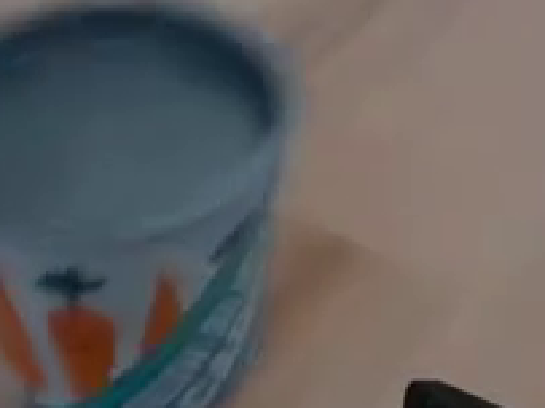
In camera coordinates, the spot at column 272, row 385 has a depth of 0.173 meters.
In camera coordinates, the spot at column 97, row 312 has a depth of 0.134 meters.
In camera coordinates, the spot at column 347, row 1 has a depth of 0.266 meters.
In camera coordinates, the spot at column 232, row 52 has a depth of 0.157 meters.
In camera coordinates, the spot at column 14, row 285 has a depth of 0.131 meters.
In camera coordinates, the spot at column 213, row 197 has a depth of 0.131 meters.
